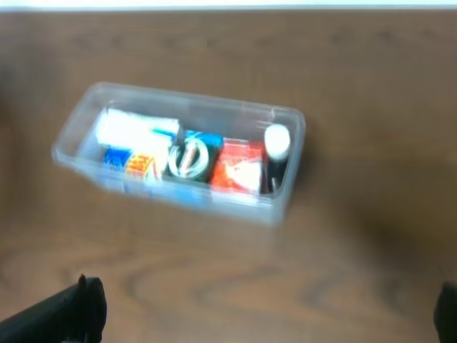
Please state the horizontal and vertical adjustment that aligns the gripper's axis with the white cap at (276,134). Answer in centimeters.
0.6 right and 3.8 down

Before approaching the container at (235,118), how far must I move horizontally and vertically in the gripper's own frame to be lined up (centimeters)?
5.1 left and 4.0 down

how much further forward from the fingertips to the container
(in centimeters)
39.3

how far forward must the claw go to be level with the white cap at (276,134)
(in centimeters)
30.6

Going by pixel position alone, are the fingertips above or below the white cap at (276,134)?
below

